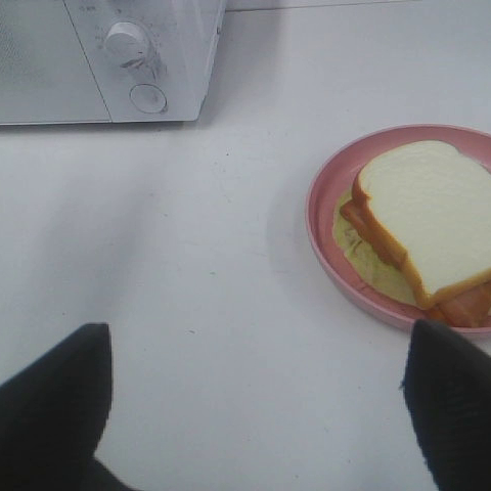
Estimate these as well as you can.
[request] At what distance from the camera does the sandwich appear?
[reply] 0.374m
[request] At what distance from the camera does the dial appear?
[reply] 0.444m
[request] At what distance from the camera does the round pink plate appear?
[reply] 0.447m
[request] At what distance from the camera does the round button appear?
[reply] 0.510m
[request] At what distance from the camera does the white microwave appear?
[reply] 0.486m
[request] Is the round button's width under 0.06m? Write 1 for yes and 0 for no.
[reply] 1
[request] I'd like to know the width of the dial.
[reply] 0.039m
